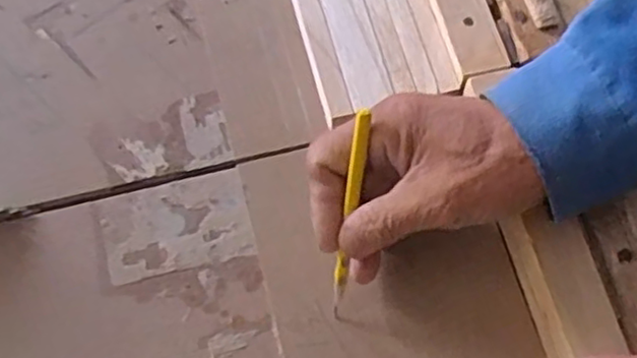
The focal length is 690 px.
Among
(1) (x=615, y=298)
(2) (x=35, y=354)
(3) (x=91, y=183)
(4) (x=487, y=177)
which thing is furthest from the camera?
(3) (x=91, y=183)

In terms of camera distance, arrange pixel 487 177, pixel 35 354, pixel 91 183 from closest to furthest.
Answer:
1. pixel 487 177
2. pixel 35 354
3. pixel 91 183

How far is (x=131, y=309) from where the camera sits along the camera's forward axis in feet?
1.291

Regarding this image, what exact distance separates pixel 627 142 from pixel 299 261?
19.0 cm

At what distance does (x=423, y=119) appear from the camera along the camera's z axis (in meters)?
0.326

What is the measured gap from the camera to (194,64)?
0.458m

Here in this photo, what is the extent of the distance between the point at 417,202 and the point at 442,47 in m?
0.138

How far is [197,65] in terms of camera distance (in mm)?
457

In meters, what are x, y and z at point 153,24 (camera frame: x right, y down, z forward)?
(-0.104, -0.098, 0.469)

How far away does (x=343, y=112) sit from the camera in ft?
1.340

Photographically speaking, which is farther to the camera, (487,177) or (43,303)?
(43,303)

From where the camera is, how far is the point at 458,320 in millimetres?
380

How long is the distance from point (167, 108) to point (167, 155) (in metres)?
0.031

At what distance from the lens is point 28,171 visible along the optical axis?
0.427 metres

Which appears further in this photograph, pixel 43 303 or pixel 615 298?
pixel 43 303

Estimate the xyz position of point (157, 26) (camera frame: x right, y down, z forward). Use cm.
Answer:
(-10.1, -9.7, 46.8)

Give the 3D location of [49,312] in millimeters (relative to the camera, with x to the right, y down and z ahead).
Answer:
(-146, 74, 393)

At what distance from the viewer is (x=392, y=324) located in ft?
1.252

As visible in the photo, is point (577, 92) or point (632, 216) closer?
point (577, 92)

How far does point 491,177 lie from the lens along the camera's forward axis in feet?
1.033

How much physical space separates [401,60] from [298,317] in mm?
166

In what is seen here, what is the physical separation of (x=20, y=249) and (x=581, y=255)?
311mm

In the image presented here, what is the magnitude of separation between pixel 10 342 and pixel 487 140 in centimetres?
27.5
